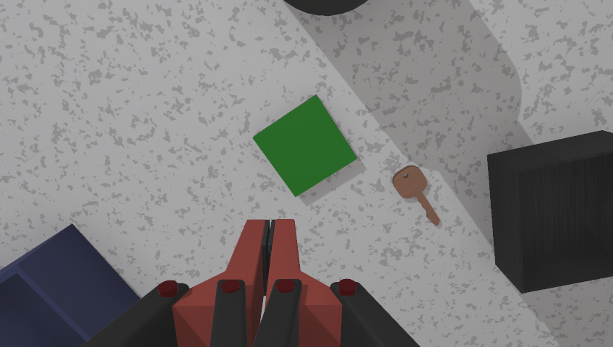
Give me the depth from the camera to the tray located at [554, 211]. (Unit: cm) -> Approximately 28.2 centimeters
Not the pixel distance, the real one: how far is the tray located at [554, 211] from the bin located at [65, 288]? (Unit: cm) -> Approximately 35.7 centimeters
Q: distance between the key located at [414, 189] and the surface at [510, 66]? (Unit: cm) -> Approximately 10.5 centimeters
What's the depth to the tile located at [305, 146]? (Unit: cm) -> Approximately 26.0 centimeters
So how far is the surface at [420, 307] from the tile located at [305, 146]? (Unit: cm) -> Approximately 17.2 centimeters
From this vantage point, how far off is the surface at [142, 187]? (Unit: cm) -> Approximately 27.7 centimeters
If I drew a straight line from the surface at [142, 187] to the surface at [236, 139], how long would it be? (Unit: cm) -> Approximately 8.1 centimeters
